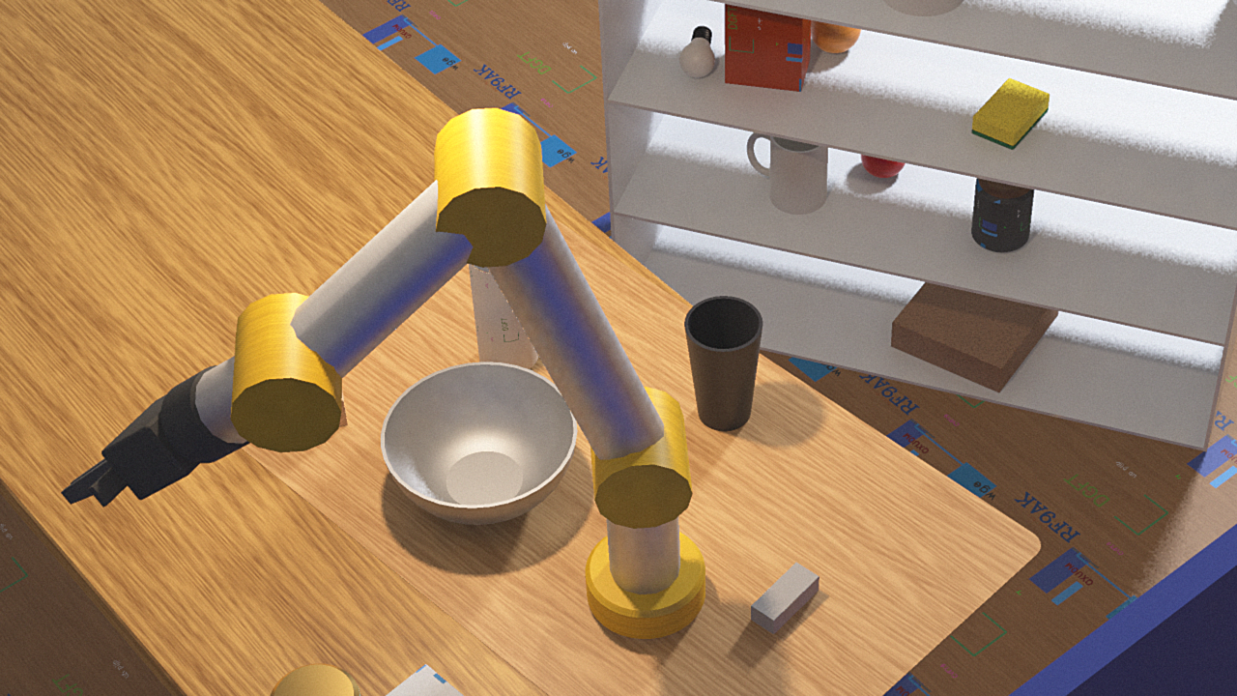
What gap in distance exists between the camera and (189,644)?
1.93 m

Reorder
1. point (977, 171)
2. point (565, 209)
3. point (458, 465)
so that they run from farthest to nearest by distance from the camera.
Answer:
1. point (977, 171)
2. point (565, 209)
3. point (458, 465)

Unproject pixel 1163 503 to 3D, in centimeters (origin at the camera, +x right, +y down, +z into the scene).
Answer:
(68.8, 19.6, 304.9)

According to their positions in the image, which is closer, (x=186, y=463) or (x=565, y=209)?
(x=186, y=463)

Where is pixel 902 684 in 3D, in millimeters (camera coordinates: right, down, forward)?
(337, 400, 2869)

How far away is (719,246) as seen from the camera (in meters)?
3.40

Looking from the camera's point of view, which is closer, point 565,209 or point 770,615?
point 770,615

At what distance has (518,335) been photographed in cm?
208.4

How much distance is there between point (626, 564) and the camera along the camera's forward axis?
1.88 meters

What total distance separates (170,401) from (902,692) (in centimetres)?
140.3

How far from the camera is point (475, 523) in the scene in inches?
77.30

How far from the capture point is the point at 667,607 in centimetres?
189.2

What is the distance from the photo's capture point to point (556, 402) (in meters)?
2.03

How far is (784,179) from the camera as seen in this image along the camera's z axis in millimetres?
3124

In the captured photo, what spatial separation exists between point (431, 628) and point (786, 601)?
28.4 cm

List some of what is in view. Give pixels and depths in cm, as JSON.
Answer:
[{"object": "bowl", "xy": [479, 442], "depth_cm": 206.0}, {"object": "cup", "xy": [724, 359], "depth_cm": 198.9}]

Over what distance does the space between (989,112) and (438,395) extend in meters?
1.14

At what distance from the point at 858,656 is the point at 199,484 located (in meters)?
0.58
